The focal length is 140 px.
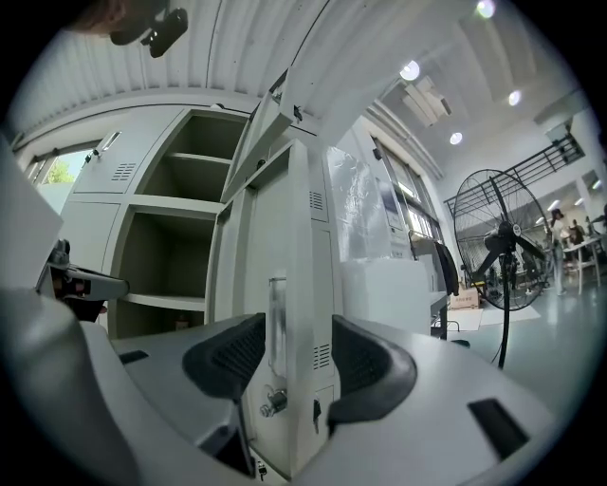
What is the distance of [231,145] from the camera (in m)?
0.533

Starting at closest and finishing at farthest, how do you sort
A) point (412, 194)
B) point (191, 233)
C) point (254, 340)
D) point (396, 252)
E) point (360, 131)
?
point (254, 340) → point (191, 233) → point (396, 252) → point (360, 131) → point (412, 194)

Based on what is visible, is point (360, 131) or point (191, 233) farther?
point (360, 131)

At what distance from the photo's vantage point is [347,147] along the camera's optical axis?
1520mm

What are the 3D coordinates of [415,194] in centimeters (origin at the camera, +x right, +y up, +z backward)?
(318.1, 141.9, -320.5)

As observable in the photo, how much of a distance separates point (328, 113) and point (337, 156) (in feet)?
3.090

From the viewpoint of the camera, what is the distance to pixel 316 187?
460 millimetres

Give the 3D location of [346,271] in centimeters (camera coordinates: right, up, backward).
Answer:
(13.8, -7.7, -41.5)

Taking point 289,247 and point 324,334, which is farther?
point 324,334

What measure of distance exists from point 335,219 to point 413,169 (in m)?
5.645

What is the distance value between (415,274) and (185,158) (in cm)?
98.4

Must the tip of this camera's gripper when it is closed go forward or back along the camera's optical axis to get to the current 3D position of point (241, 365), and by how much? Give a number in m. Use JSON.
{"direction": "back", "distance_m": 0.045}

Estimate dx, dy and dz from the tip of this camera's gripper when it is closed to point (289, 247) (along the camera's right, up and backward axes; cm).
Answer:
(-0.3, 5.1, -2.0)

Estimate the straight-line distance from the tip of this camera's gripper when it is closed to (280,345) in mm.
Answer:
46

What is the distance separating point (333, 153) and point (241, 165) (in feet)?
2.215

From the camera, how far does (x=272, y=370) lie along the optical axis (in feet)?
0.387

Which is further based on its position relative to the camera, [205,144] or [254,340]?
[205,144]

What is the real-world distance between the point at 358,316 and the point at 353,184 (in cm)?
62.7

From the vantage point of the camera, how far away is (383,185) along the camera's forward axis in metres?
1.629

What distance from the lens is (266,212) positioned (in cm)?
15.2

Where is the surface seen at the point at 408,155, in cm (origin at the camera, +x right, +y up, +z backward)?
(331.4, 278.3, -336.1)

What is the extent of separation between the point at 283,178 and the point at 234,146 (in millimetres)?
591

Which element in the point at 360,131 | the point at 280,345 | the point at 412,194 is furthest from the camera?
the point at 412,194

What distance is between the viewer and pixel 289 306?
102mm

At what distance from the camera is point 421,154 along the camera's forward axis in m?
3.267

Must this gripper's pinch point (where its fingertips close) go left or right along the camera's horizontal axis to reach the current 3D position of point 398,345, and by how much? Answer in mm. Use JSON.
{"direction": "right", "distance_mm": 47}

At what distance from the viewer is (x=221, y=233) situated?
298mm
